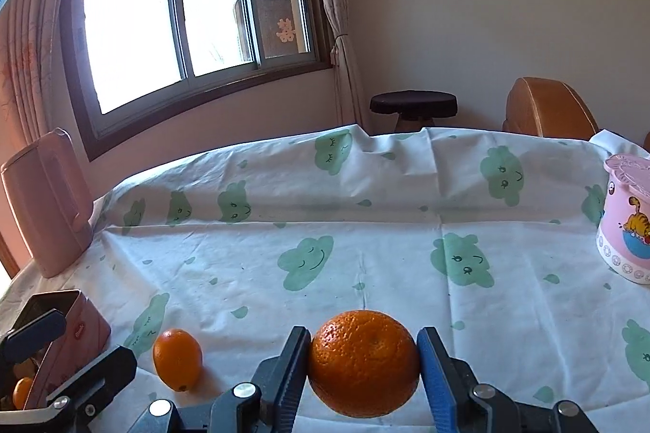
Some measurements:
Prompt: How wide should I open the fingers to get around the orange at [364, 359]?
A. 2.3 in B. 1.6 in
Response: B. 1.6 in

